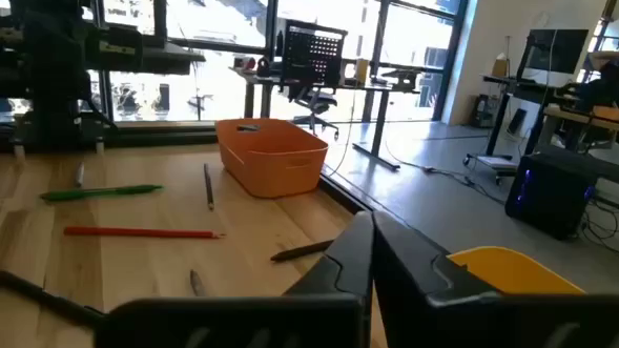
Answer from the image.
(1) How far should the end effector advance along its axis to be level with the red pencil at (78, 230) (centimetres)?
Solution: 23.6 cm
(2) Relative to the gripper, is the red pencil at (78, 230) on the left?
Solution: yes
